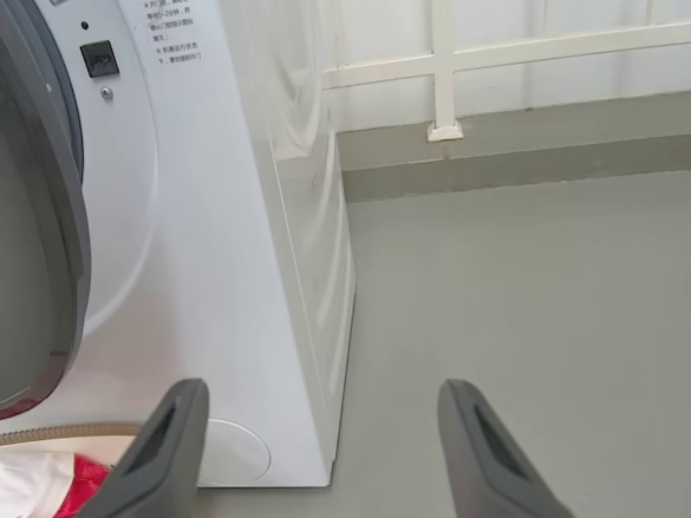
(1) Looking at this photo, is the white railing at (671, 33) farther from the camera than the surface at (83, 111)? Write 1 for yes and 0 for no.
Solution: 1
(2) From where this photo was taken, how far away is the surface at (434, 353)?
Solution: 84.6 cm.
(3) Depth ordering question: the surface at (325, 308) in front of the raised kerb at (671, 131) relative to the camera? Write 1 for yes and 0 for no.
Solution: 1
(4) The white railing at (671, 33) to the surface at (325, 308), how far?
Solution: About 105.6 cm apart.
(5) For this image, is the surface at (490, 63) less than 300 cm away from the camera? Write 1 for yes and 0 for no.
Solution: 1
